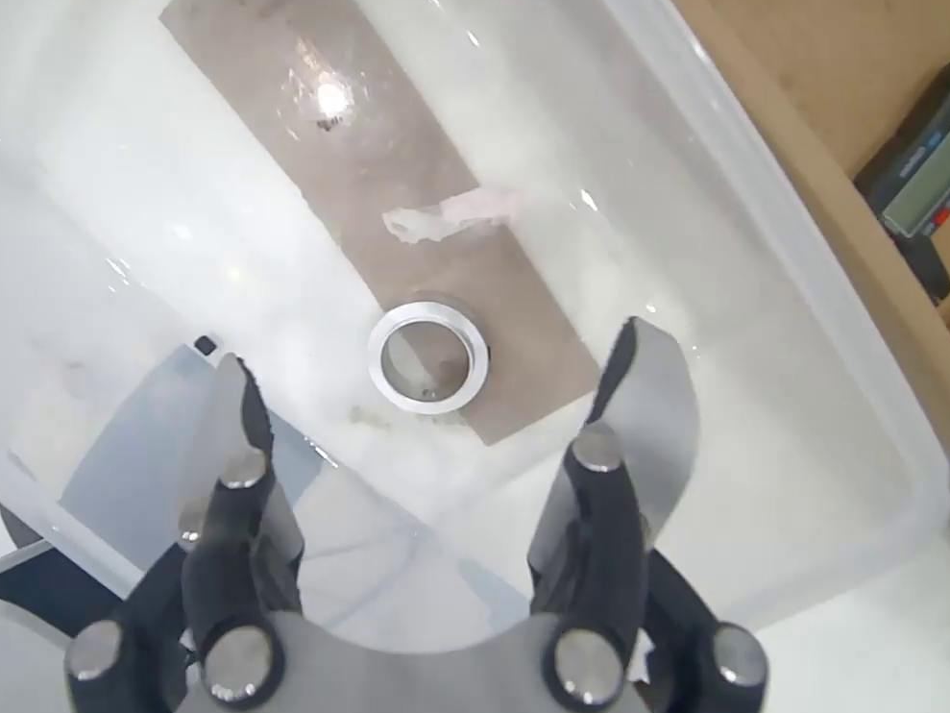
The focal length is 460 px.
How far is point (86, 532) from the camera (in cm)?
13.4
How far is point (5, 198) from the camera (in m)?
0.193
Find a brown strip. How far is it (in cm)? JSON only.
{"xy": [267, 19], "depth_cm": 15.6}
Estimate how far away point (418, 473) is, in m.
0.225
